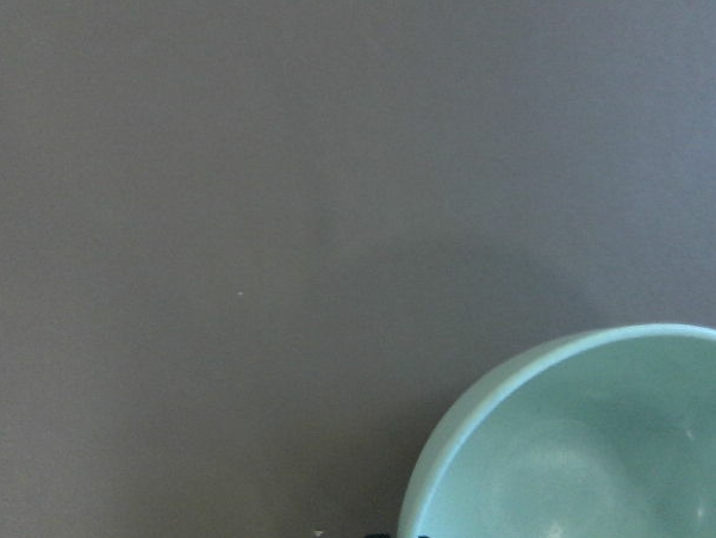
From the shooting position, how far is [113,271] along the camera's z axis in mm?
194

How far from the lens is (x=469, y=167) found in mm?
200

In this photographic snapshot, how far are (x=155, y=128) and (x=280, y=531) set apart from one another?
149 mm

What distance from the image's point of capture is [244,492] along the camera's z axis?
0.197 meters

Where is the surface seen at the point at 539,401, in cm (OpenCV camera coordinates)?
(6.2, 4.5, 19.0)

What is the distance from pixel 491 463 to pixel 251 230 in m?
0.116

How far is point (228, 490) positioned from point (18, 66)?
165 millimetres

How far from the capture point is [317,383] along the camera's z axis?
0.198m

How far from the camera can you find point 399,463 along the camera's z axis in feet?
0.657

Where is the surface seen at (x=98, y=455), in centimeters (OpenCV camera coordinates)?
(-9.1, 6.5, 19.5)

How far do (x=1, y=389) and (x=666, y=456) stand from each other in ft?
0.755

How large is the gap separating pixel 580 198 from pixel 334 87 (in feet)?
0.321

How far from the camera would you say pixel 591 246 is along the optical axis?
0.202 metres

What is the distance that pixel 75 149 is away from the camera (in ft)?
0.633

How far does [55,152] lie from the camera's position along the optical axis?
0.632 ft

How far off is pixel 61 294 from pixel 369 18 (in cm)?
14.5

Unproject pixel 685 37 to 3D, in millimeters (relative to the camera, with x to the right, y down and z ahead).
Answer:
(120, -85, 203)

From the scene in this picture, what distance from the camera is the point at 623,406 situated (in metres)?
0.186
